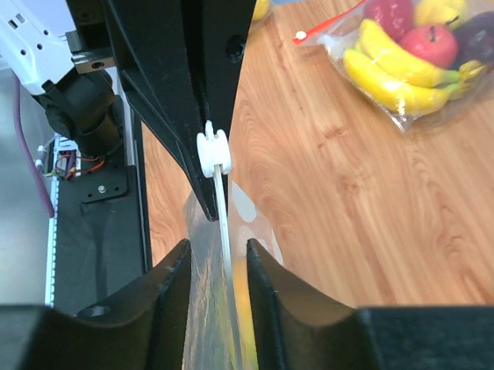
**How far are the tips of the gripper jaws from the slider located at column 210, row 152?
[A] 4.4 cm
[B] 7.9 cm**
[A] 4.4 cm

